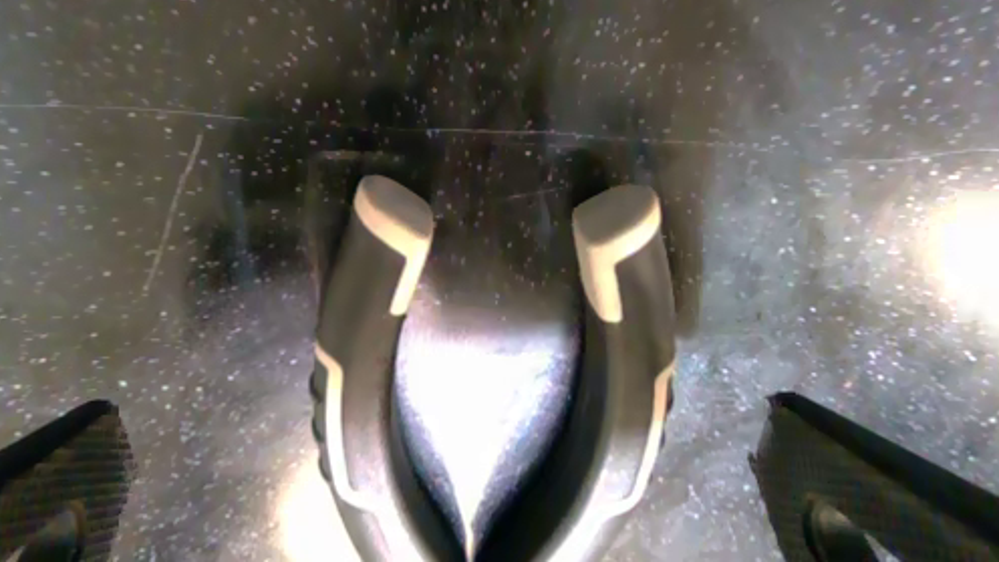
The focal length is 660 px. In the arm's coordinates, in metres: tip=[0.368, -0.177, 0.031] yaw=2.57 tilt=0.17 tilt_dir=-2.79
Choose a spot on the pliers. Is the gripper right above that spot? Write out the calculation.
Pliers: at (558, 522)
Where the gripper would land: (424, 370)
Gap right in the picture ≈ 0.021 m
Gap up in the picture ≈ -0.022 m
Picture right, in the arm's axes = (cos(yaw), sin(yaw)) = (cos(2.57), sin(2.57)) = (-0.841, 0.541)
Picture up, in the arm's axes = (-sin(yaw), cos(yaw)) = (-0.541, -0.841)
Move = gap right × picture right + gap up × picture up = 0.021 × (-0.841, 0.541) + (-0.022) × (-0.541, -0.841) = (-0.006, 0.030) m
New position = tip + move = (0.368, -0.177) + (-0.006, 0.030) = (0.362, -0.147) m
Length of the move = √((-0.006)² + 0.030²) = 0.031 m
Lined up (within 0.02 m)? 0.031 ≥ 0.02, so no
